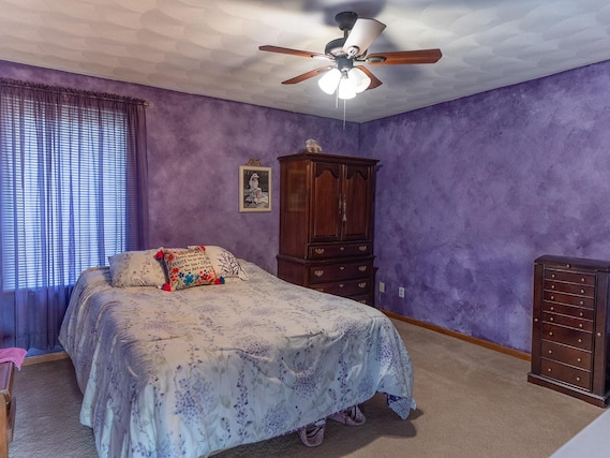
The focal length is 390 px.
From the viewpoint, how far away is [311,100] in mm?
3960

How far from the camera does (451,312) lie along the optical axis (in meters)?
4.09

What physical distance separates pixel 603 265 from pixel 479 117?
172 cm

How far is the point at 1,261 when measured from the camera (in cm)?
288

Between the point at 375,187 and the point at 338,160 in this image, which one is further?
the point at 375,187

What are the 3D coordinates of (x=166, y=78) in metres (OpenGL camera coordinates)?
(-1.18, 1.28, -3.31)

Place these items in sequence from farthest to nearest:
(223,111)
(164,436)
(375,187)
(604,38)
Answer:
(375,187) → (223,111) → (604,38) → (164,436)

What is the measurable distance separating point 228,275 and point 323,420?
1.47m

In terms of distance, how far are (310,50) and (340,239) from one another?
2038 millimetres

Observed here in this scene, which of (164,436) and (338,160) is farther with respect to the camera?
(338,160)

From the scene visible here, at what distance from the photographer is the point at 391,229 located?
4717 millimetres

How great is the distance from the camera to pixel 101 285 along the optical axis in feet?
9.12

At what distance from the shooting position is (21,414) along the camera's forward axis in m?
2.38

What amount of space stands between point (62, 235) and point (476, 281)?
12.3ft

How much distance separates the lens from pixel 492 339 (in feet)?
12.2

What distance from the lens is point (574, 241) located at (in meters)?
3.17

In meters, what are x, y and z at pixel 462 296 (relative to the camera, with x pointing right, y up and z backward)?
(1.59, -0.68, -3.98)

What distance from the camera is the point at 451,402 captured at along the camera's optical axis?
8.82 feet

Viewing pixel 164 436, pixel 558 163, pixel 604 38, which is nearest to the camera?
pixel 164 436

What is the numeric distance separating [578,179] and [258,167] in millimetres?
2874

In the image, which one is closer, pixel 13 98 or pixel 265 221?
pixel 13 98

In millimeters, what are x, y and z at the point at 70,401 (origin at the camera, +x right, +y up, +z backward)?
(-1562, -1147, -2553)

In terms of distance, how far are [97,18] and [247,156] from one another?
2.05 m
